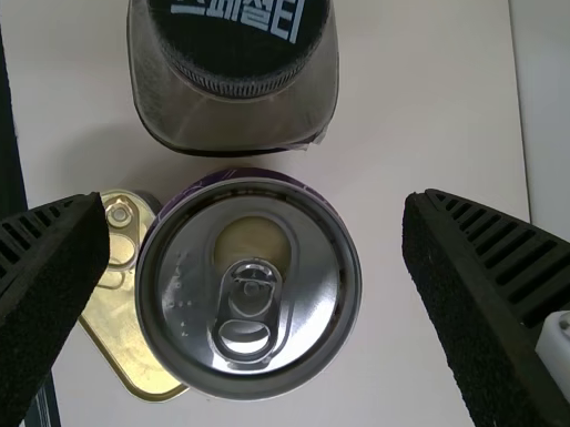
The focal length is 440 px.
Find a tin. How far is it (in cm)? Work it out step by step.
Pixel: (130, 342)
Edges: (108, 191), (139, 397)
Size in pixels = √((139 - 108)² + (397 - 191)²) = 208 px
True size ≈ 9.9 cm
Depth = focal length · true size / size in pixels = 440 · 9.9 / 208 = 20.9 cm
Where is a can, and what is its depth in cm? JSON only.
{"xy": [247, 287], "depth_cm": 10.5}
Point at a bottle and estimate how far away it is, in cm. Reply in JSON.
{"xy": [236, 33], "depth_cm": 9.0}
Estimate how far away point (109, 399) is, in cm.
24.8
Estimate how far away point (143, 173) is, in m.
0.248
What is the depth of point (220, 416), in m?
0.257
